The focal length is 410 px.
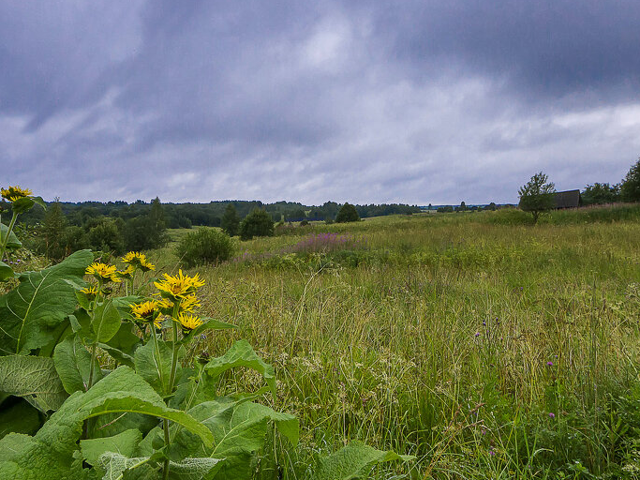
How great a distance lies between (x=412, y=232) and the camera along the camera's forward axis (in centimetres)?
1529

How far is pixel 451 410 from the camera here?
7.81 ft

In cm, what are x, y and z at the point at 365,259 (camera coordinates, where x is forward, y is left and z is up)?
(1009, -119, -43)

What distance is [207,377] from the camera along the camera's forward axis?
127 centimetres

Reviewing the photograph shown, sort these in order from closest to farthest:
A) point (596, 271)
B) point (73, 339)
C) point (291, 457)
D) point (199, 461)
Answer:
point (199, 461)
point (73, 339)
point (291, 457)
point (596, 271)

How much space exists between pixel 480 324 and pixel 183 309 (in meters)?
3.04

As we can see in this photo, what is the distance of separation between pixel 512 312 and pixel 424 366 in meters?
1.57

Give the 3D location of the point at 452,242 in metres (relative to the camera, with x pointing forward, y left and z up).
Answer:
(12.22, -4.10, -0.02)

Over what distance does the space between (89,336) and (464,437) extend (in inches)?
73.8

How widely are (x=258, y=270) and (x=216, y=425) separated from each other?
27.7 ft

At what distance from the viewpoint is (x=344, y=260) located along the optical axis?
9710mm

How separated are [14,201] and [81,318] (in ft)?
2.11

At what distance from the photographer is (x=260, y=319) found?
142 inches

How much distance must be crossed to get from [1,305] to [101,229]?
23721 mm

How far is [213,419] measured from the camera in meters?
1.11

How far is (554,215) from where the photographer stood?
21.5m

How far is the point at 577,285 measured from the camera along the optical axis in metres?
5.77

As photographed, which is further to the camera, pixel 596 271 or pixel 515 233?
pixel 515 233

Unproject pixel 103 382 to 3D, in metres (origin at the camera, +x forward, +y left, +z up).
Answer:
(0.76, 0.38, -0.25)

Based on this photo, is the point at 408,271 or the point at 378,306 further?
the point at 408,271

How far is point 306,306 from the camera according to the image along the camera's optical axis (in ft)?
13.9

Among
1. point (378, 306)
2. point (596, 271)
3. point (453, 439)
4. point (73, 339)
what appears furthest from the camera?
point (596, 271)

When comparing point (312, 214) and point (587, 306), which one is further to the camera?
point (312, 214)
